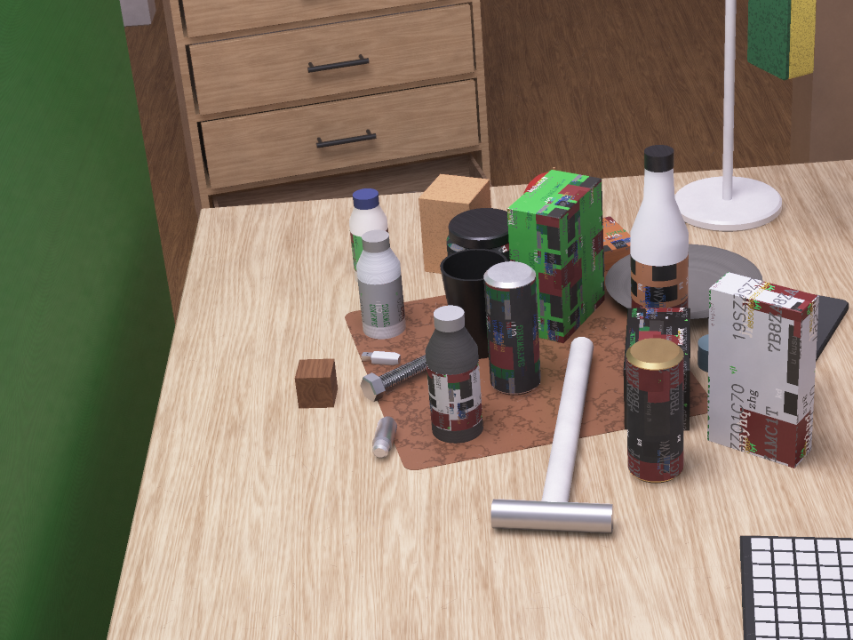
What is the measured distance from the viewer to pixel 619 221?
207.2cm

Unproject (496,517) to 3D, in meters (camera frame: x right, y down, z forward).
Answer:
(0.064, 0.181, 1.534)

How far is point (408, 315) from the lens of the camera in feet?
6.258

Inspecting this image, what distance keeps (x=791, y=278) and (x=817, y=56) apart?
1.289m

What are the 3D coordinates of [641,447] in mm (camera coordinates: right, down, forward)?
(202, 120, 1574)

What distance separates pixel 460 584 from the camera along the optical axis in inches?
58.42

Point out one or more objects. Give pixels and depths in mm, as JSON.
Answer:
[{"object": "plug", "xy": [384, 436], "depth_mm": 1660}, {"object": "box", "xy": [561, 249], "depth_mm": 1771}]

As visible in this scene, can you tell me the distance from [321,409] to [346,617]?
0.339 metres

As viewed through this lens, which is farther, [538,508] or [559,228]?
[559,228]

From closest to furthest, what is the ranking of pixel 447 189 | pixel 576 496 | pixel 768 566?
pixel 768 566 < pixel 576 496 < pixel 447 189

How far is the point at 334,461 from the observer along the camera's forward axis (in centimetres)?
166.4

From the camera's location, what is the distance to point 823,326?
1.804 metres

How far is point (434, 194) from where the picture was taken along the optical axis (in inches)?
76.83

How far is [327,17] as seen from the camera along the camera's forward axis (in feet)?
10.531

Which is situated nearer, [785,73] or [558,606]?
[558,606]

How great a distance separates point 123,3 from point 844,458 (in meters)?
3.459

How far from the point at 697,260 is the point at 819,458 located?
399 mm

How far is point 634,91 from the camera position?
13.239ft
